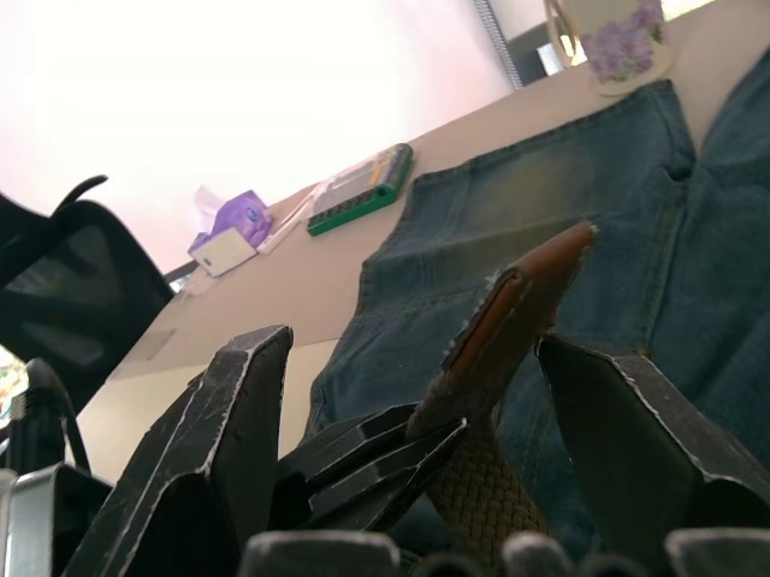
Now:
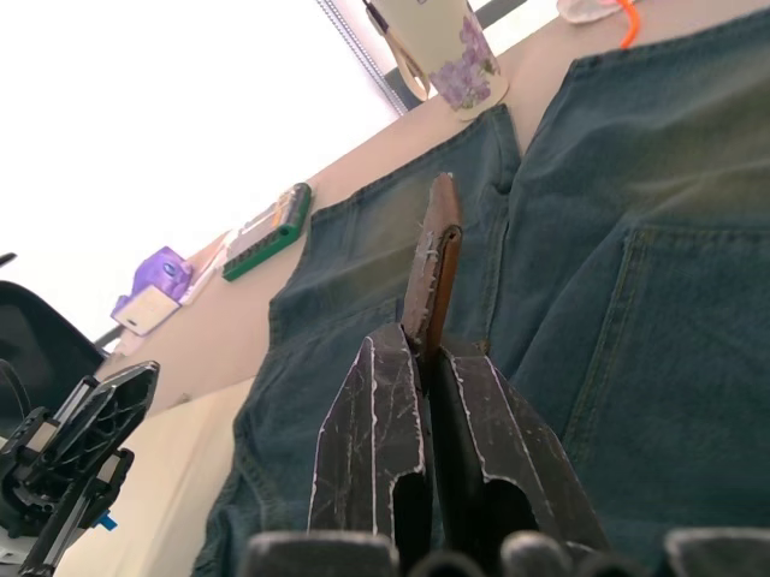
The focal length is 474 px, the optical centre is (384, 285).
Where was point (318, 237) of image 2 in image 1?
[420, 203]
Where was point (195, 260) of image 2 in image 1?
[277, 209]
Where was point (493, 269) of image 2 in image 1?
[660, 266]
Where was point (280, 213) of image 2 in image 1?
[379, 172]
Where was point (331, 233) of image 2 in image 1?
[436, 201]
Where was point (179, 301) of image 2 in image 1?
[257, 248]
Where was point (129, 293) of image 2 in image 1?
[209, 232]
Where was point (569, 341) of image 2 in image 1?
out of view
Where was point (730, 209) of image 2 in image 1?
out of view
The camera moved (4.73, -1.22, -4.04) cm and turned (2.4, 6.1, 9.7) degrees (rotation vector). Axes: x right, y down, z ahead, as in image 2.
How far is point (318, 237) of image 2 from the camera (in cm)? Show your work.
Match in image 1: (420, 203)
Lens distortion: small
Corrected for the turn = (420, 203) rotated by (-2.4, -6.1, -9.7) degrees = (357, 223)
Disparity in x = 357 - 318 = 39 px
Pixels from centre = 357 - 384 = -27 px
Depth = (focal length * move right - pixels from centre * move ahead) / disparity = (474 * 4.73 - (-27) * (-4.04)) / 39 = (2242.02 - 109.08) / 39 = 2132.94 / 39 = 54.7 cm
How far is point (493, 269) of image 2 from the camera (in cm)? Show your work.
Match in image 1: (660, 266)
Lens distortion: small
Corrected for the turn = (660, 266) rotated by (-2.4, -6.1, -9.7) degrees = (591, 247)
Disparity in x = 591 - 493 = 98 px
Pixels from centre = 591 - 384 = 207 px
Depth = (focal length * move right - pixels from centre * move ahead) / disparity = (474 * 4.73 - 207 * (-4.04)) / 98 = (2242.02 - (-836.28)) / 98 = 3078.3 / 98 = 31.4 cm
